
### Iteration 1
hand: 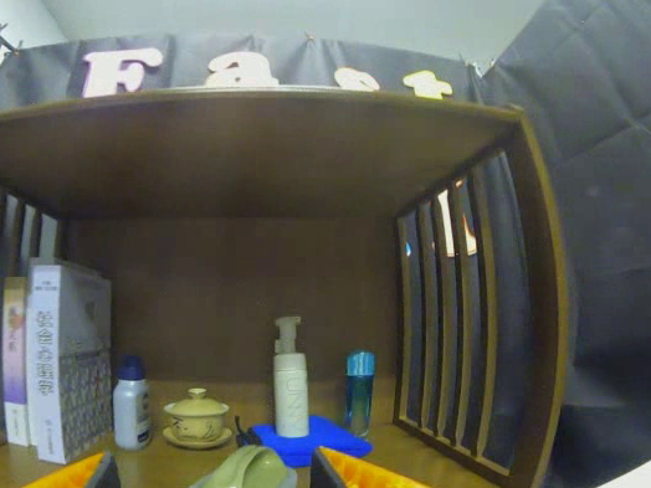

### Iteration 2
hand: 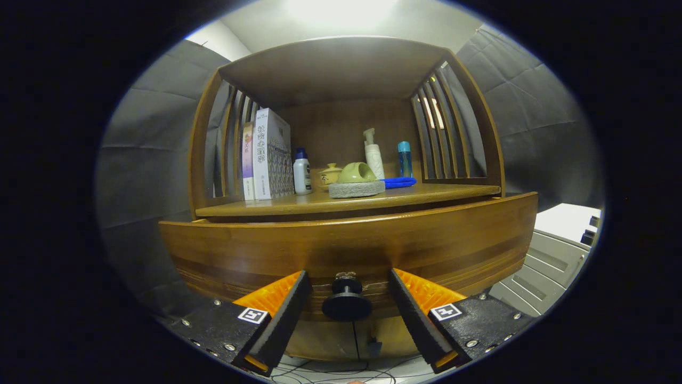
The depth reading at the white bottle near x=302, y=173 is 42.6 centimetres.
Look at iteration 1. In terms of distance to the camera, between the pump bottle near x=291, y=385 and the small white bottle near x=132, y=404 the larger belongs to the pump bottle.
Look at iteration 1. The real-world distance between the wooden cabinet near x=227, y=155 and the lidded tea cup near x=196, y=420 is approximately 34.5 centimetres.
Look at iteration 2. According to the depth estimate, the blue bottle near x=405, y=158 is 46.2 centimetres from the camera.
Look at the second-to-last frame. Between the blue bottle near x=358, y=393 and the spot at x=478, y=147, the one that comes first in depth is the spot at x=478, y=147.
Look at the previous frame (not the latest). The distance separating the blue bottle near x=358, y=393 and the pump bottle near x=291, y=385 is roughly 8.8 centimetres.
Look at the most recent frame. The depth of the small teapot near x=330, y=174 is 44.1 centimetres.
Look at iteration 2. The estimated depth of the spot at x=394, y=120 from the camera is 53.5 centimetres.
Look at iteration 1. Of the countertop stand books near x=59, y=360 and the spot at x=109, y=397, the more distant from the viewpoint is the spot at x=109, y=397.
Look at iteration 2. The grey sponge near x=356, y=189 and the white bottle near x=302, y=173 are 22.3 centimetres apart.
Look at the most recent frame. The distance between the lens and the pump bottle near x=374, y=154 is 47.5 centimetres.
